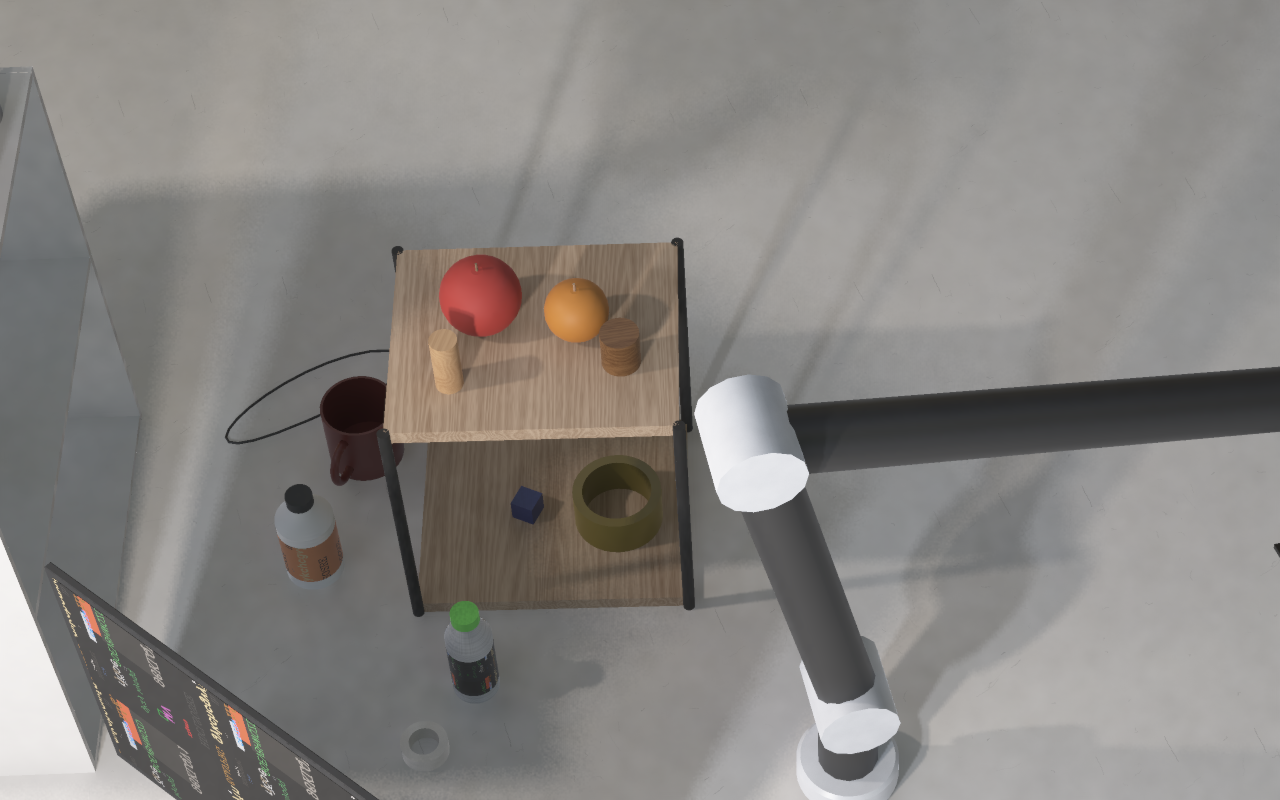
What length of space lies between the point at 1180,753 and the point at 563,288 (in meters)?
0.80

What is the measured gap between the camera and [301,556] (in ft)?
9.33

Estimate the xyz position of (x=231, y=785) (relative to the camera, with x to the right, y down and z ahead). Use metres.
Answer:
(-0.384, 0.363, 2.480)

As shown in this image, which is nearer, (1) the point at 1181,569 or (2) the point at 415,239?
(1) the point at 1181,569

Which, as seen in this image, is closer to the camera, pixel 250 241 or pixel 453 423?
pixel 453 423

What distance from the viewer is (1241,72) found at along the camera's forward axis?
130.67 inches

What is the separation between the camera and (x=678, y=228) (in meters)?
3.20

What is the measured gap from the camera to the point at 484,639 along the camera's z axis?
8.923 ft

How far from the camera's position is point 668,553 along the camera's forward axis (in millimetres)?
2881

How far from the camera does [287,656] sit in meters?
2.84

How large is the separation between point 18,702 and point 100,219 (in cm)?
80.1

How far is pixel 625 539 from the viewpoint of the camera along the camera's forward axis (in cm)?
286.7

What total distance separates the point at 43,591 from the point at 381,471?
39.4cm

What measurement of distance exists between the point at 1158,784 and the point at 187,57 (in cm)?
157.7

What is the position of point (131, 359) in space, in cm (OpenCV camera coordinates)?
(-60.0, -4.8, 311.0)

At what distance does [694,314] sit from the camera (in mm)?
3113

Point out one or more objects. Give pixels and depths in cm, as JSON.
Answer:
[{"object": "mug", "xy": [355, 429], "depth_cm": 302.4}]

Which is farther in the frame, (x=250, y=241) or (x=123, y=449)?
(x=250, y=241)
